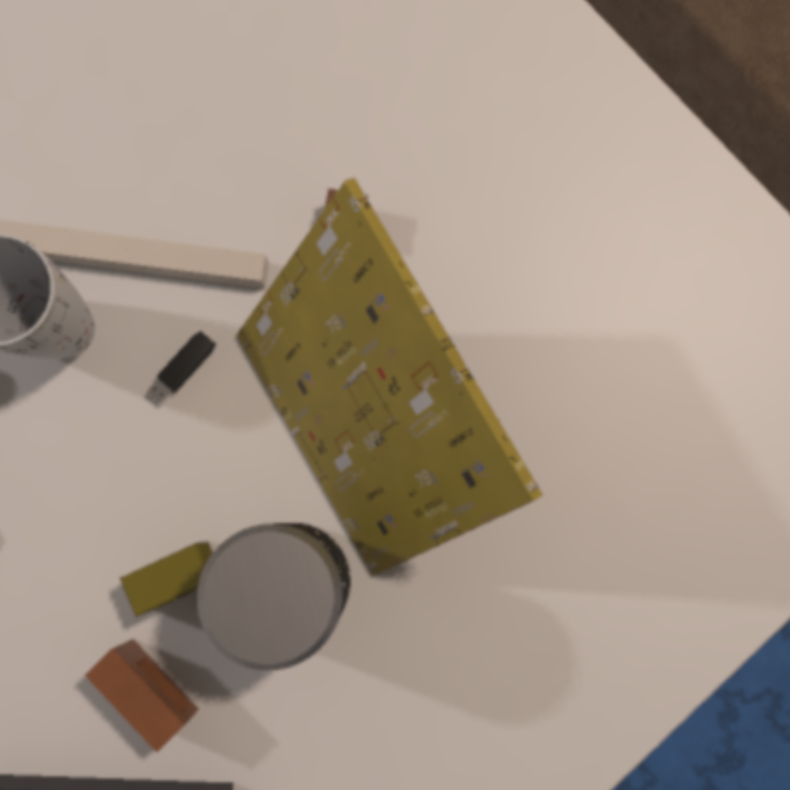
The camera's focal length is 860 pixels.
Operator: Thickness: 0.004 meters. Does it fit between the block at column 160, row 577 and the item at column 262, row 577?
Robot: Yes
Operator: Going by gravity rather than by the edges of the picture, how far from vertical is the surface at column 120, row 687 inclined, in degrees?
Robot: 90
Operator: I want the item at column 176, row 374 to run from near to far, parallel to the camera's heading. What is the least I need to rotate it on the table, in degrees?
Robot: 37
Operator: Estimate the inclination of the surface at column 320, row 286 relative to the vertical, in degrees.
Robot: 31
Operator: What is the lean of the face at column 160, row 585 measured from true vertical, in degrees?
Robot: 90
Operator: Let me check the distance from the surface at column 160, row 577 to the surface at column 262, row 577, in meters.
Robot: 0.100
